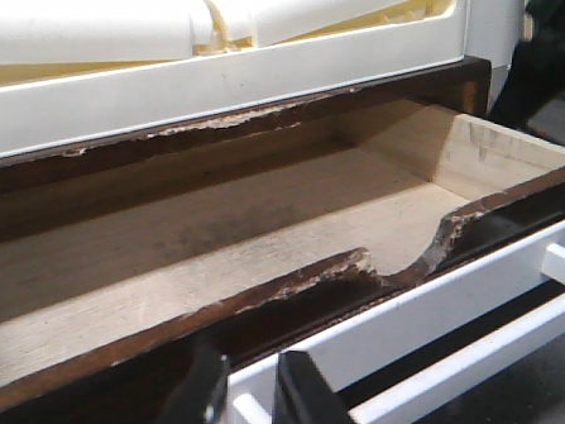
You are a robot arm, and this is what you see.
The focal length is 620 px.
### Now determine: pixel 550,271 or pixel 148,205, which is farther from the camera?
Pixel 148,205

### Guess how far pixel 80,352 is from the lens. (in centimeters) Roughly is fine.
~27 cm

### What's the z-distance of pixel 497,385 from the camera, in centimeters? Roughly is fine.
~43 cm

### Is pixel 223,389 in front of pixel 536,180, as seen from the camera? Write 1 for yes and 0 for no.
1

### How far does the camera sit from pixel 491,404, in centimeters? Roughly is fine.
~41 cm

